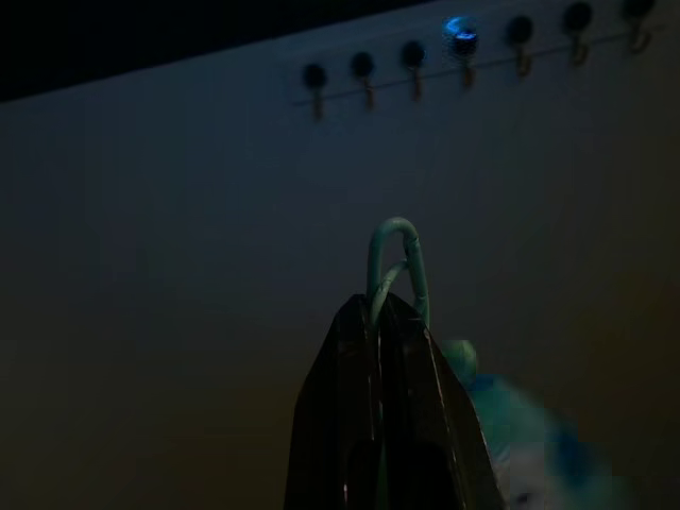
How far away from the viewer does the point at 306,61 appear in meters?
0.377

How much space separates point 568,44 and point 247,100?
0.925 feet

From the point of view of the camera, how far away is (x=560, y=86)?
14.17 inches

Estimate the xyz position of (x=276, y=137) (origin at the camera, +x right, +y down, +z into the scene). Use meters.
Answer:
(-0.059, -0.110, 0.396)

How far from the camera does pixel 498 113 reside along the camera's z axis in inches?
14.60

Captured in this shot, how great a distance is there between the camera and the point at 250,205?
42.0 centimetres

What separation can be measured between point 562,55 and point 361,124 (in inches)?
7.00

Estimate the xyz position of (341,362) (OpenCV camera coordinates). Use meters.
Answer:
(0.000, 0.020, 0.080)

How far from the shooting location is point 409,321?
0.291 feet

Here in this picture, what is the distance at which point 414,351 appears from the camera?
81mm

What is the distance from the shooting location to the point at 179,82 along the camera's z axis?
392mm

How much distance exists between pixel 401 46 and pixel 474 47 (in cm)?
6.2

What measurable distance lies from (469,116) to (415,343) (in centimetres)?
33.8

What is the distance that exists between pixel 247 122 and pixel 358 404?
36.7 cm

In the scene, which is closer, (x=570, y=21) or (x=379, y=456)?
(x=379, y=456)

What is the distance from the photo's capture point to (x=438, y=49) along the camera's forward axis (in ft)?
1.193

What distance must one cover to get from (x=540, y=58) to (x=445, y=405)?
1.234 ft

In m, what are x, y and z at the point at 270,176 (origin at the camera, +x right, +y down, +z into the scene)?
(-0.067, -0.076, 0.408)

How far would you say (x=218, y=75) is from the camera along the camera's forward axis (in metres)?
0.388

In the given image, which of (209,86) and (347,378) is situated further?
(209,86)

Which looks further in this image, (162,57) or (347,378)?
(162,57)
